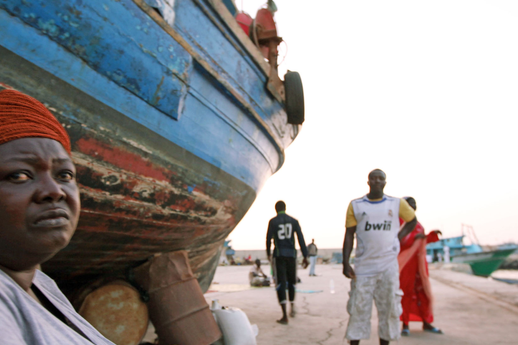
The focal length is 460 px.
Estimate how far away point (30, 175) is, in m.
1.433
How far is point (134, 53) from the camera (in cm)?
289.8
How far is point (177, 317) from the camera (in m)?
3.676
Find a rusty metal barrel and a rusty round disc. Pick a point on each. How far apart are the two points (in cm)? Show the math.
Rusty metal barrel: pixel (177, 302), depth ≈ 373.2 cm
Rusty round disc: pixel (117, 313), depth ≈ 354.7 cm
Difference across the image ≈ 45.3 cm
Depth difference = 373.2 - 354.7 = 18.5 cm
Straight-line distance = √(difference across the image² + depth difference²) = √(45.3² + 18.5²) = 48.9 cm
